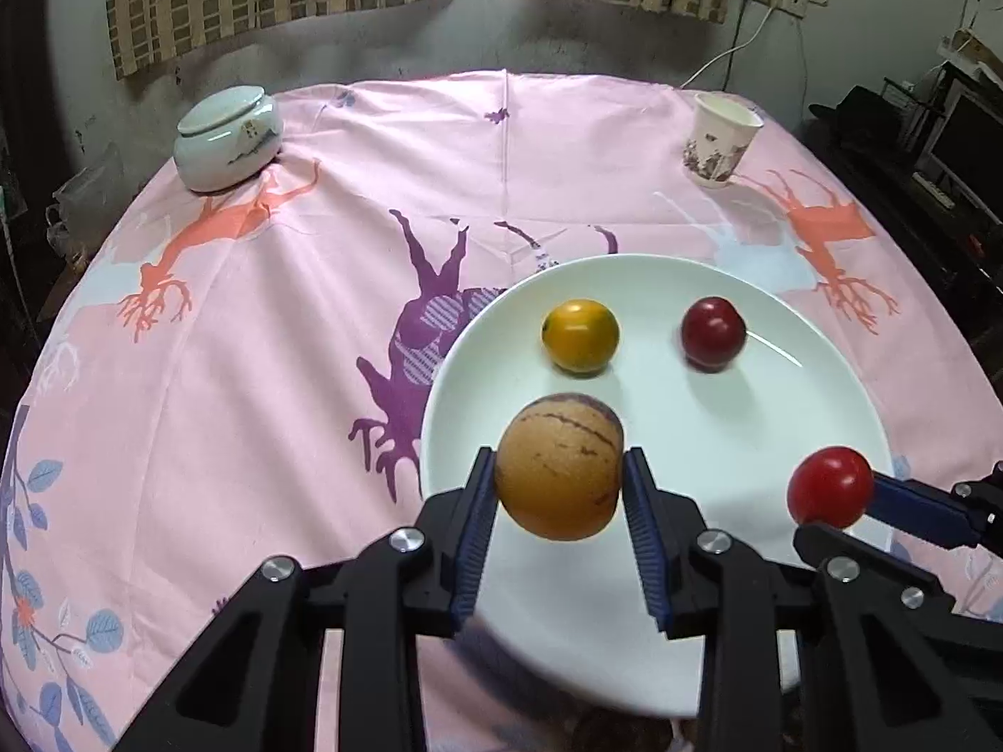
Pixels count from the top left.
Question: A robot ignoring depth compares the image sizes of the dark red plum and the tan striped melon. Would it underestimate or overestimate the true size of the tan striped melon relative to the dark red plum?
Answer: overestimate

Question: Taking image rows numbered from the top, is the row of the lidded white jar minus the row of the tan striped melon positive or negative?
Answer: negative

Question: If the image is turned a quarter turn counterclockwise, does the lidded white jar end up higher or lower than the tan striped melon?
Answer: lower

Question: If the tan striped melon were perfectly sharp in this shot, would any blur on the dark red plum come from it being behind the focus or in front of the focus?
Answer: behind the focus

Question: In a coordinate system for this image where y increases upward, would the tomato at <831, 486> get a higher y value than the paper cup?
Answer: no

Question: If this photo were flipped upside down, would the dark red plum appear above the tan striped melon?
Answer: no

